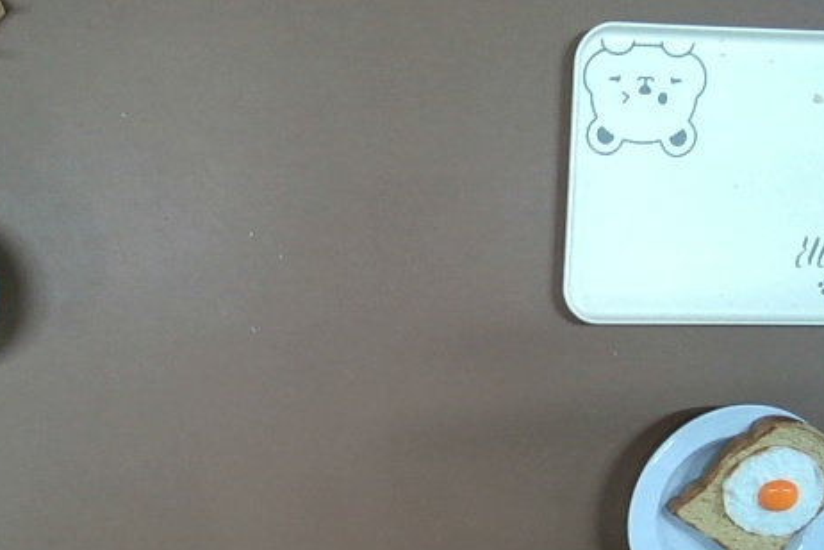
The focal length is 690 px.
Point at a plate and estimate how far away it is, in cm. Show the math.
Location: (751, 163)
Edges: (747, 323), (752, 28)
Span in pixels = √((752 - 747)² + (323 - 28)²) = 295 px
True span ≈ 26.9 cm
Distance = focal length · true span / span in pixels = 690 · 26.9 / 295 = 62.9 cm
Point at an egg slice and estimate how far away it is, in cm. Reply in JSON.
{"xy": [776, 490], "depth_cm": 61.2}
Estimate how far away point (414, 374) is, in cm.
65.0
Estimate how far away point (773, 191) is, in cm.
64.7
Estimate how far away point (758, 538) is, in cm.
63.0
